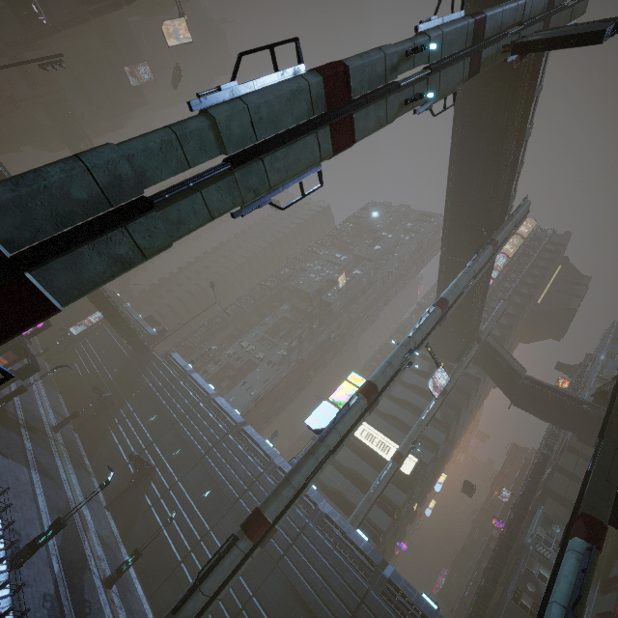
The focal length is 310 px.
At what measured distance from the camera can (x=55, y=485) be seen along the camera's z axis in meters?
24.5

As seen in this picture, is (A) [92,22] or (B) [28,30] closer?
(B) [28,30]

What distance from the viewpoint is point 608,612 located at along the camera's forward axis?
25.1 metres

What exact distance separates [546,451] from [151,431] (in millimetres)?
45881

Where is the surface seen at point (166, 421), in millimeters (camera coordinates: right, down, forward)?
(-16262, 12845, 35281)

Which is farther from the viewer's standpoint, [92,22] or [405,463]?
[92,22]

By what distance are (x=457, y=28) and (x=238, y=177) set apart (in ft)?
36.0

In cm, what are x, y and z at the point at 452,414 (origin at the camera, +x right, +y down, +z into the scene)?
(1959, 1445, 4222)

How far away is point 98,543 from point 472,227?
4223 centimetres

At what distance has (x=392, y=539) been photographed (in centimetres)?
3869

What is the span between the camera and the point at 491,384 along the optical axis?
182ft

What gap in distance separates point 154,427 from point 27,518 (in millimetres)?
15882

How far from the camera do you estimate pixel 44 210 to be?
202 inches

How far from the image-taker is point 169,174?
631cm

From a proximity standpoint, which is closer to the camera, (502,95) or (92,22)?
(502,95)

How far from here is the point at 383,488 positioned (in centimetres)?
2911

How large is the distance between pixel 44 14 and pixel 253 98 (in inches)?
2892

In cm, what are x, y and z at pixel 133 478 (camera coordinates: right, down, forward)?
(-1684, 1628, 2969)

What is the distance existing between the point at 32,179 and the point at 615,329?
63.4 metres

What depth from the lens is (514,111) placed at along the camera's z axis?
23922 mm

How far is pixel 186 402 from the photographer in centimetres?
3647

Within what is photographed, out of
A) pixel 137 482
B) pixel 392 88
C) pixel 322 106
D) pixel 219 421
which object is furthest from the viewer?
pixel 219 421

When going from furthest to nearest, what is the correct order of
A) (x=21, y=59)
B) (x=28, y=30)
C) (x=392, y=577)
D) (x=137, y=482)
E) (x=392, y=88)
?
(x=21, y=59), (x=28, y=30), (x=137, y=482), (x=392, y=577), (x=392, y=88)
